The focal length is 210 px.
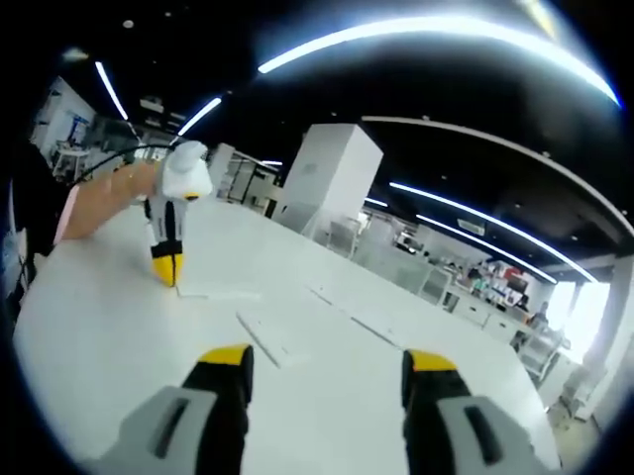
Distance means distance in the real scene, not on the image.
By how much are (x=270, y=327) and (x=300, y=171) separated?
3.48m

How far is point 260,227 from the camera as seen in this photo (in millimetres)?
1101

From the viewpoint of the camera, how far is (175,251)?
247mm

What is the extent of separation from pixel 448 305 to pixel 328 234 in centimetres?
181.7

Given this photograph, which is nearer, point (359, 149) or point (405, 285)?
point (405, 285)

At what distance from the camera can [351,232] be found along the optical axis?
264.1 centimetres

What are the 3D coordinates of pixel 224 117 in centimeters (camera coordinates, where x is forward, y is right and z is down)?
(362.6, -232.2, -311.9)

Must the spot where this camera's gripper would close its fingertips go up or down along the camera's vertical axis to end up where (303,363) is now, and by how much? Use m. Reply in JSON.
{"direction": "down", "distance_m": 0.077}

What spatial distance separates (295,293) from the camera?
16.96 inches

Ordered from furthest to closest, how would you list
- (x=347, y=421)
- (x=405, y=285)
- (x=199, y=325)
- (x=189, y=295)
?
(x=405, y=285) → (x=189, y=295) → (x=199, y=325) → (x=347, y=421)

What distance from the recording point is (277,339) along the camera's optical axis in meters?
0.25

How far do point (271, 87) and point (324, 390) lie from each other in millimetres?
3740

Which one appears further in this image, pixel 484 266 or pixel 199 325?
pixel 484 266

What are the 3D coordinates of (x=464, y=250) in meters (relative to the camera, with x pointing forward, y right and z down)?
(4.936, 3.929, -0.039)

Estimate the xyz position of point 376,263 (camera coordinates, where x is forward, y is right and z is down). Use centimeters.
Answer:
(128.9, 32.8, 7.3)

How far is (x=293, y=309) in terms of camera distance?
0.36m

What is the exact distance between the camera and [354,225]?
275.3 cm

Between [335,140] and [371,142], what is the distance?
774mm

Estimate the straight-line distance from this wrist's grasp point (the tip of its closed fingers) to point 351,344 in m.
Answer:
0.20

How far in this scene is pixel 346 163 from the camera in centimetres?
308.9

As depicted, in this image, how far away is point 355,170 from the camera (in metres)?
3.31

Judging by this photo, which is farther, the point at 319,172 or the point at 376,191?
the point at 376,191

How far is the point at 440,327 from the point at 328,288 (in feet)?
1.25

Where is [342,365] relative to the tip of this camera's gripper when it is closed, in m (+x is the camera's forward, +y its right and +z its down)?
(0.116, 0.011, 0.094)

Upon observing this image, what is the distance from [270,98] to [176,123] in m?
3.25

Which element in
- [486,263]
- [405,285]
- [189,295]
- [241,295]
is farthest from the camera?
[486,263]

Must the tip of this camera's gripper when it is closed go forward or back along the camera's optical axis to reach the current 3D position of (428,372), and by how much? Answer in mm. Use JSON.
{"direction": "back", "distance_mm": 53}
